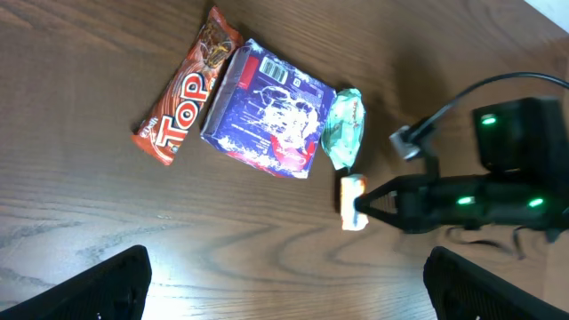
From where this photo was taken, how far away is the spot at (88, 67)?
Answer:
The camera is 290 millimeters from the spot at (88, 67).
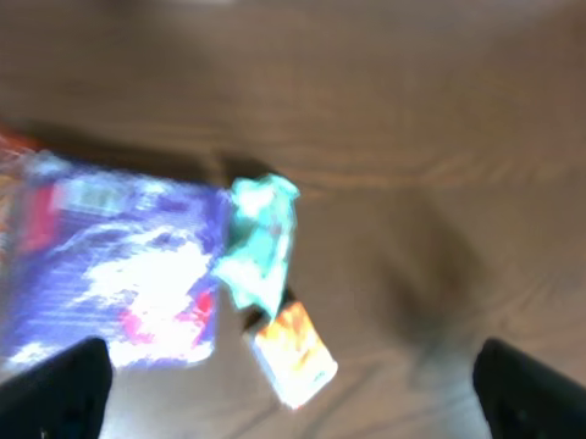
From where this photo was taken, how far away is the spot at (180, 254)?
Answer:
The camera is 260 millimeters from the spot at (180, 254).
